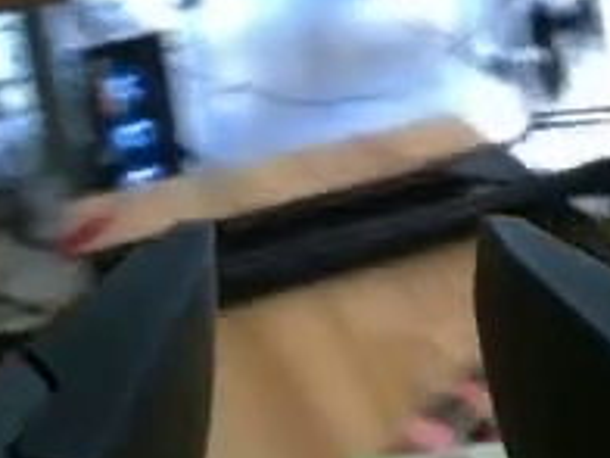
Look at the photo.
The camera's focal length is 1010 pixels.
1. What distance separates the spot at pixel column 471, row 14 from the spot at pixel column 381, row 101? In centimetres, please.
80
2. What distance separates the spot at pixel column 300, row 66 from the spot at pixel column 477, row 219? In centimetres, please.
265
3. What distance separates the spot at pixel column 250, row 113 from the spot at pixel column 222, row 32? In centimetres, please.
76
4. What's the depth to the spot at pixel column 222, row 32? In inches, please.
142
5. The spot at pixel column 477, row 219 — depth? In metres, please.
0.63
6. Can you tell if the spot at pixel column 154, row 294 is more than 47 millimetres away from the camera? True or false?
true
